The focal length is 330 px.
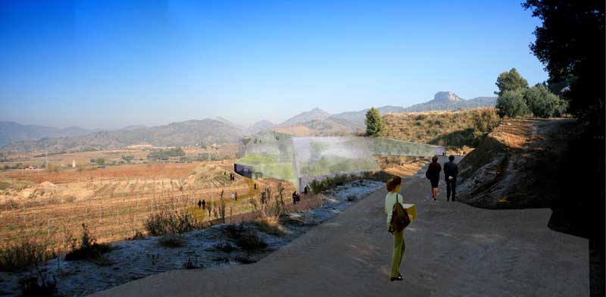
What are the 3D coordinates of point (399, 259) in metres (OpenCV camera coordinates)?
(1.53, 1.75, 5.16)

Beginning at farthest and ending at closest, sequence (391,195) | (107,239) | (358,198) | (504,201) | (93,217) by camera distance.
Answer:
(93,217)
(107,239)
(358,198)
(504,201)
(391,195)

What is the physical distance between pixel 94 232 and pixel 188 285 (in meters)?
27.8

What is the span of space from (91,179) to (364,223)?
277 ft

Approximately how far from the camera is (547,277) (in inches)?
192

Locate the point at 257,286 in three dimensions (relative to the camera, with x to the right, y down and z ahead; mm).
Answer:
(-720, 2198, 5223)

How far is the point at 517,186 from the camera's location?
9.77 metres

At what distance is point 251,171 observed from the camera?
30547mm

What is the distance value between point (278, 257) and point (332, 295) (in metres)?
2.27

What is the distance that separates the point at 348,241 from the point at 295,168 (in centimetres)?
1620

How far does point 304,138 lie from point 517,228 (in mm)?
18526

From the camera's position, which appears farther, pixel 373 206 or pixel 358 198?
pixel 358 198

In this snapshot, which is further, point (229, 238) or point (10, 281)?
point (229, 238)

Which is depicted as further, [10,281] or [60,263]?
[60,263]

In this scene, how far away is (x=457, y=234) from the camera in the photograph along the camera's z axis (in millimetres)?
7559

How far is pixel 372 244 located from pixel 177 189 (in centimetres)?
6260

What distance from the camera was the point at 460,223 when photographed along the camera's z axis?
845 cm

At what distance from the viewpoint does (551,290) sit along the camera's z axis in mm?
4500

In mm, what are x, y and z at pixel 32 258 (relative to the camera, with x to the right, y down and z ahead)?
(-4911, 2004, 5941)

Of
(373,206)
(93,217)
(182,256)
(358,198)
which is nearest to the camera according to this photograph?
(182,256)

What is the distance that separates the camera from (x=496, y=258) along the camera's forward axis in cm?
586

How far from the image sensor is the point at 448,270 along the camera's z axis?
220 inches

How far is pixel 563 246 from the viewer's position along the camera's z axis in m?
5.95
